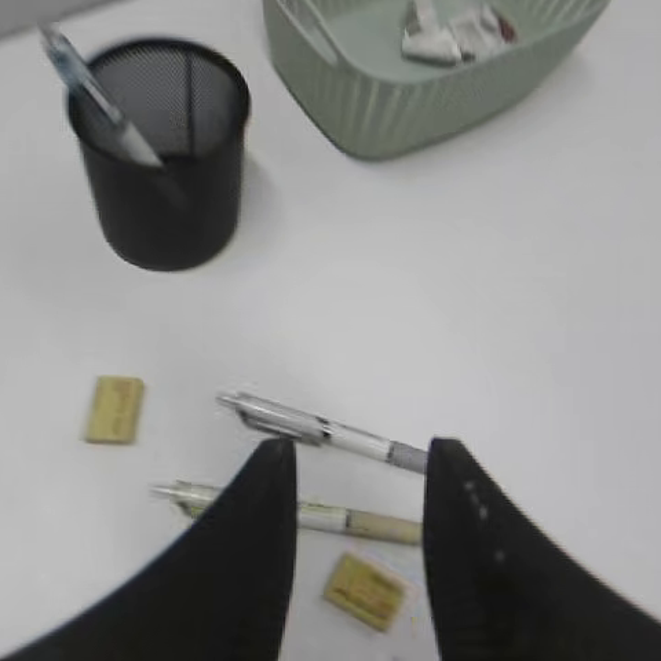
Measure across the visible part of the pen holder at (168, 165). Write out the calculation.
Physical span ≈ 11.7 cm
Opposite edges: (141, 267), (165, 41)
Span in the image = √((165 - 141)² + (267 - 41)²) = 227 px
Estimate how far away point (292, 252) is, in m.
0.397
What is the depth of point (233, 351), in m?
0.364
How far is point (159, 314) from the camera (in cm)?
36.7
